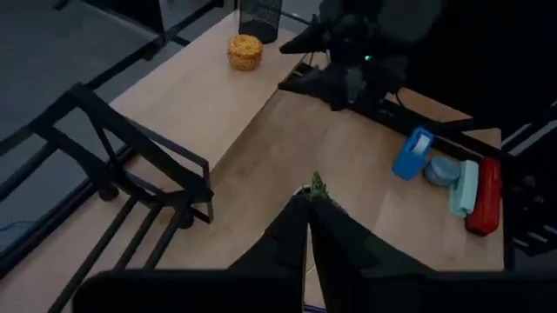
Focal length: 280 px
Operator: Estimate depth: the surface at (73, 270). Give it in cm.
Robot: The surface at (73, 270) sits 41.6 centimetres from the camera.
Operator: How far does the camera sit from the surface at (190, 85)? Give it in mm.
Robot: The estimated depth of the surface at (190, 85) from the camera is 467 millimetres.
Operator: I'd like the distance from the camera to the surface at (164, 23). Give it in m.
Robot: The depth of the surface at (164, 23) is 1.852 metres.
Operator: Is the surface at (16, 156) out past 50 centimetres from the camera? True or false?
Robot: true
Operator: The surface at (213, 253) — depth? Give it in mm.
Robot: The distance from the camera to the surface at (213, 253) is 461 millimetres.
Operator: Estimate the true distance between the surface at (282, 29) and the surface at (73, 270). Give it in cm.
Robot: The distance separating the surface at (282, 29) and the surface at (73, 270) is roughly 57.8 centimetres.
